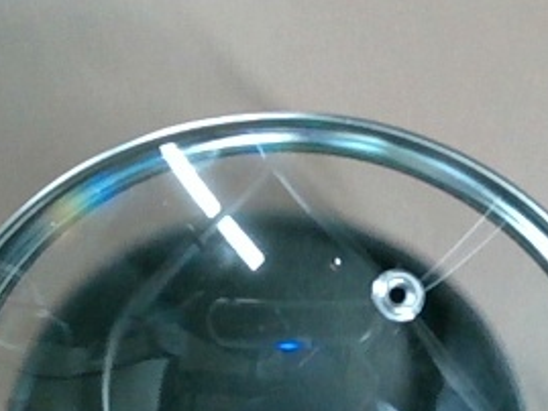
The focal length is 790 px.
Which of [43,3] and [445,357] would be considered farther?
[43,3]

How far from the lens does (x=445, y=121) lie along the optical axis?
1.046 ft

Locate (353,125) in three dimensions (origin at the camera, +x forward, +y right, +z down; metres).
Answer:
(0.174, 0.017, -0.017)

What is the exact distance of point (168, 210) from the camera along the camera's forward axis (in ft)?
0.833

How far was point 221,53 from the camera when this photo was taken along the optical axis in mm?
322

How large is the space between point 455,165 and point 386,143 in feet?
0.052

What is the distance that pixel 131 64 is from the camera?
0.323 m

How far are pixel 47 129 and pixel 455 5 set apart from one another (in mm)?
170

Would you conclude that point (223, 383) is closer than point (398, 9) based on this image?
Yes

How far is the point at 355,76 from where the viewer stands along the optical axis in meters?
0.320

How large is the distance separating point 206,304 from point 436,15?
0.154 m

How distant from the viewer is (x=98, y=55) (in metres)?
0.324

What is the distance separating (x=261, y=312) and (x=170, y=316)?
0.029 m

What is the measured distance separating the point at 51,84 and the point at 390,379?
18.0 centimetres

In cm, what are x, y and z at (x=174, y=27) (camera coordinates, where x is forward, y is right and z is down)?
(32.2, -3.9, -7.0)

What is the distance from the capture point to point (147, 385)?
24.7 centimetres

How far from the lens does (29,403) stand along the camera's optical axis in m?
0.251

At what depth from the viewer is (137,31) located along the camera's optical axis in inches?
12.72

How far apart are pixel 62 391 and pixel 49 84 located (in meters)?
0.130

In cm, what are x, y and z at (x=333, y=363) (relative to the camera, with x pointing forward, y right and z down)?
(24.6, 1.9, 5.0)
